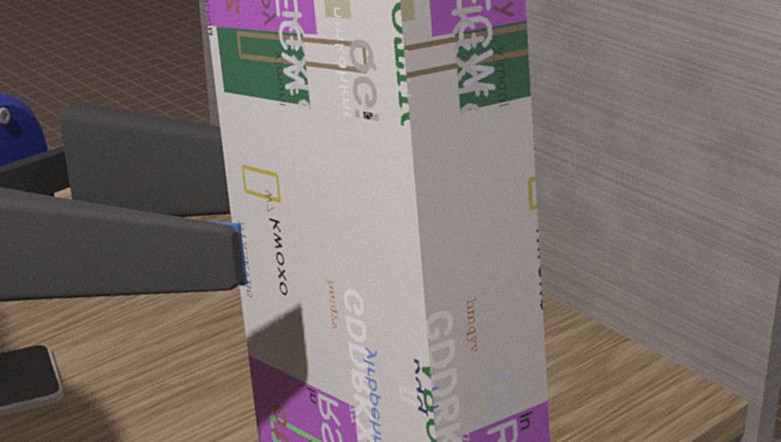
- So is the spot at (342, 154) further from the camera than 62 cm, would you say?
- nope
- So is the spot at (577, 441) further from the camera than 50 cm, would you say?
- yep
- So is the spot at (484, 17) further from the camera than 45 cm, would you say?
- nope
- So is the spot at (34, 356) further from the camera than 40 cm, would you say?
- yep
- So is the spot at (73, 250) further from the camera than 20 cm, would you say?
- yep
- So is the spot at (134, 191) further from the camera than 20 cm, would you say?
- yep
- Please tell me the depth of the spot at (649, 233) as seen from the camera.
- Somewhere near 87.6 cm.
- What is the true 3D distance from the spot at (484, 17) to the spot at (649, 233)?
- About 62.1 cm apart.
